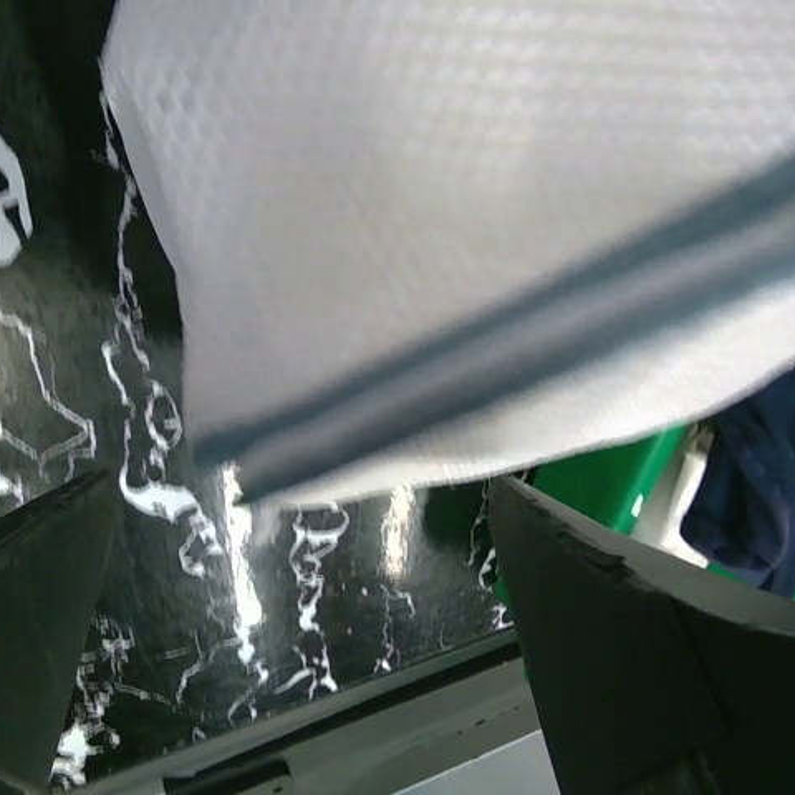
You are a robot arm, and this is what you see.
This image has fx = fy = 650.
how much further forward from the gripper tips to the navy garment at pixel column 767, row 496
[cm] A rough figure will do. ~5 centimeters
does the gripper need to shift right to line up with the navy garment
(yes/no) Yes
